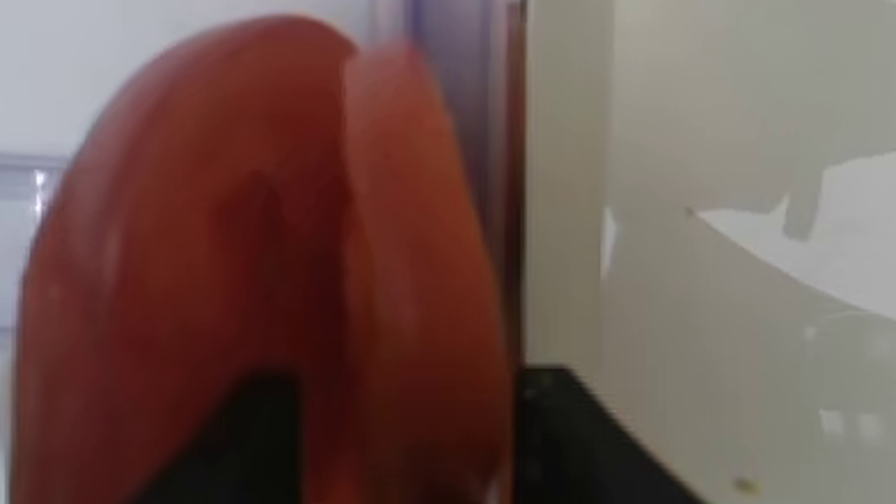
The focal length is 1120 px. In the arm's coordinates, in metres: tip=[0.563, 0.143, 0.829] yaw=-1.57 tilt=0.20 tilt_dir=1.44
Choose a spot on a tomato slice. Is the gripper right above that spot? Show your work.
Tomato slice: at (425, 289)
Going straight down, the gripper lands at: (408, 448)
Offset right in the image ~ 0.004 m
Offset up in the image ~ 0.025 m
Image right, in the arm's axes = (cos(yaw), sin(yaw)) = (cos(-1.57), sin(-1.57)) = (0.001, -1.000)
Image up, in the arm's axes = (-sin(yaw), cos(yaw)) = (1.000, 0.001)
Move = offset right * image right + offset up * image up = 0.004 * (0.001, -1.000) + 0.025 * (1.000, 0.001) = (0.025, -0.004) m
Target = tip + move = (0.563, 0.143) + (0.025, -0.004) = (0.588, 0.139) m
Length of the move = sqrt(0.025**2 + (-0.004)**2) = 0.025 m
Lined up (within 0.02 m)? 0.025 >= 0.02, so no
